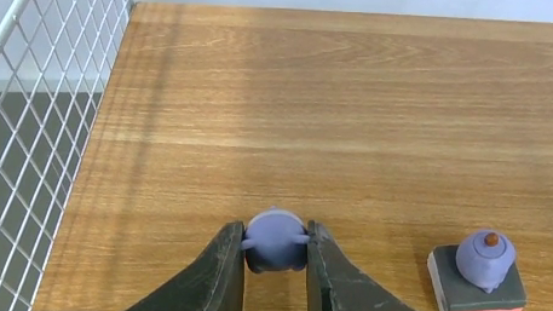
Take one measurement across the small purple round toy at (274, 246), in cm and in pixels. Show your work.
Real size ≈ 1.9 cm
Edges: (272, 208), (276, 270)
Size in the image = √((276 - 272)² + (270 - 208)²) = 62 px
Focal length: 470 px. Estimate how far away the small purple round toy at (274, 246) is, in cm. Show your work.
Depth = focal length · real size / size in the image = 470 · 1.9 / 62 = 14.4 cm
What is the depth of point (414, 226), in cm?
17.7
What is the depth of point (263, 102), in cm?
21.2
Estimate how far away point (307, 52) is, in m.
0.230
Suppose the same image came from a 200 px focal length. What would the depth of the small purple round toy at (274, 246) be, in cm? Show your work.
Depth = focal length · real size / size in the image = 200 · 1.9 / 62 = 6.1 cm
